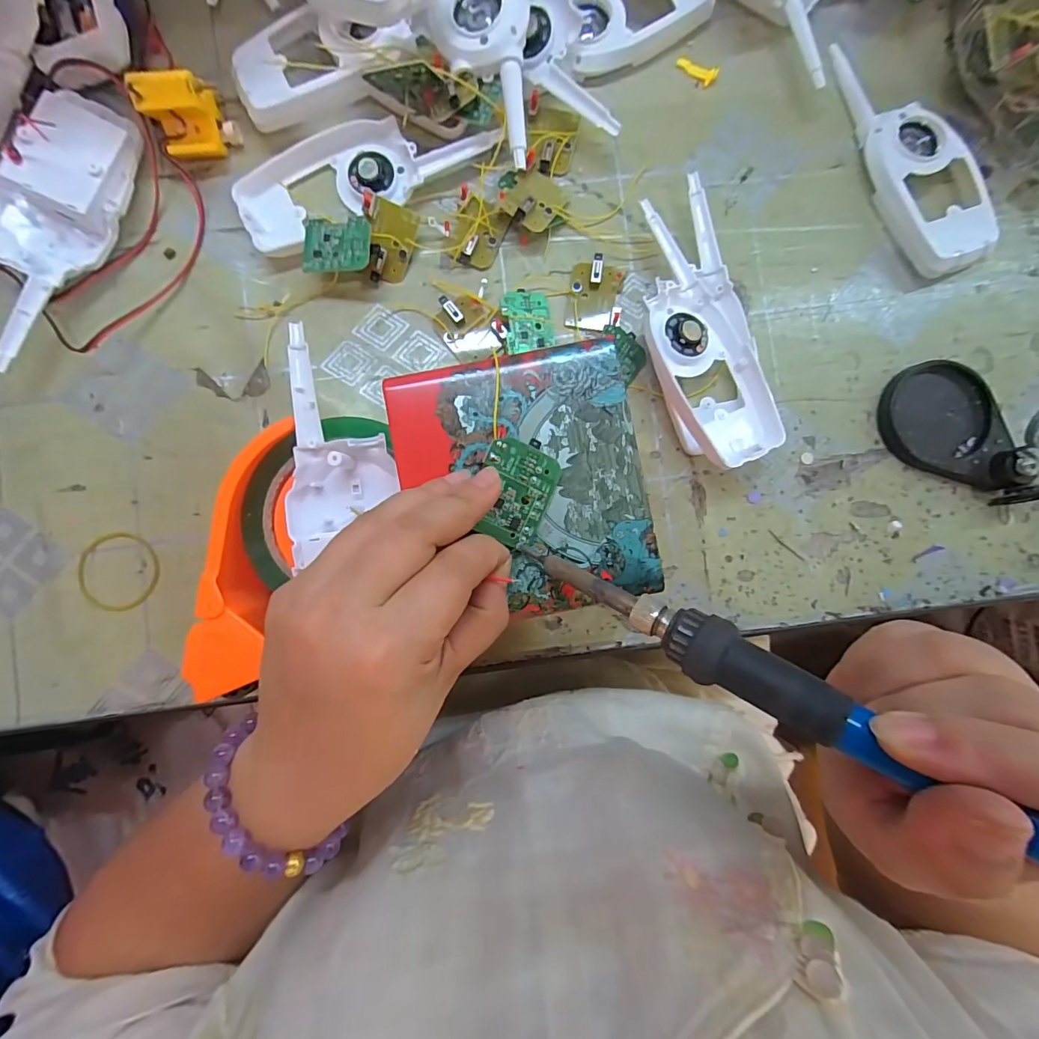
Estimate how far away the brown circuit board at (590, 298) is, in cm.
30.6
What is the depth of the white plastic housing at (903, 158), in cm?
30.8
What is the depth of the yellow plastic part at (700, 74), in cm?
31.6
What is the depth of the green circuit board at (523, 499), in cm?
20.5
